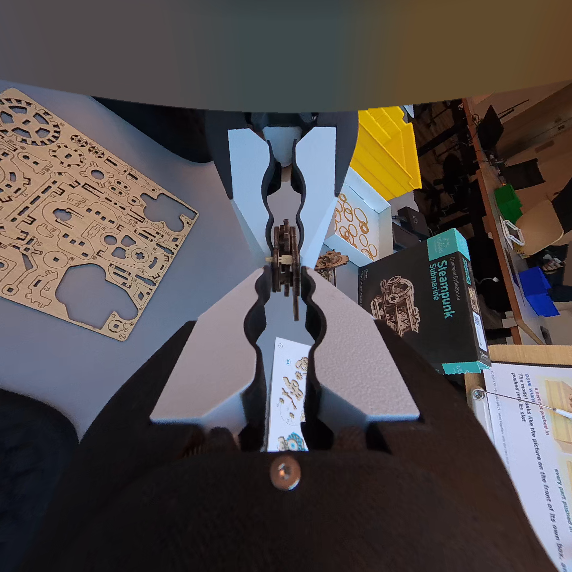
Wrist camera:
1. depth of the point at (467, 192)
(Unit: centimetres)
216.1
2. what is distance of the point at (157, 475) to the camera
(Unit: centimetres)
4.9
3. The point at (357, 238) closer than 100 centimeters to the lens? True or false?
true
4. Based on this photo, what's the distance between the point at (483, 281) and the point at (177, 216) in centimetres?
186.0
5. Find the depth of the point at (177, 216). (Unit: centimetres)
29.8
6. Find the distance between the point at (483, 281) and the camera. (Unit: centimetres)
158.2
